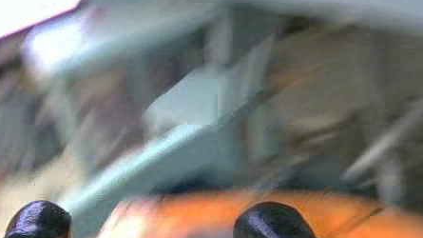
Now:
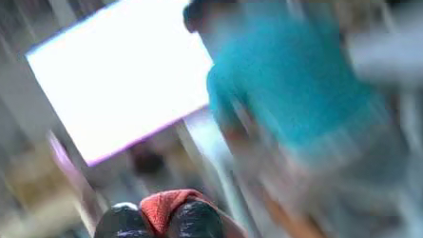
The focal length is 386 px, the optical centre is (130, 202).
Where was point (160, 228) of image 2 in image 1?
on the gripper
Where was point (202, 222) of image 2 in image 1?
on the gripper
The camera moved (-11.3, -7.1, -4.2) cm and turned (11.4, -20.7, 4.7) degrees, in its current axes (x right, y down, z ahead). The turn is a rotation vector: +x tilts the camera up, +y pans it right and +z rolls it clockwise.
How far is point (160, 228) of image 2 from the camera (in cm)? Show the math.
In image 1: it moves with the camera, so can't triangulate
Depth by eye ~ 8.5 cm
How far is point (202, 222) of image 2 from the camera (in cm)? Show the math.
In image 1: it moves with the camera, so can't triangulate
Depth by eye ~ 8.5 cm
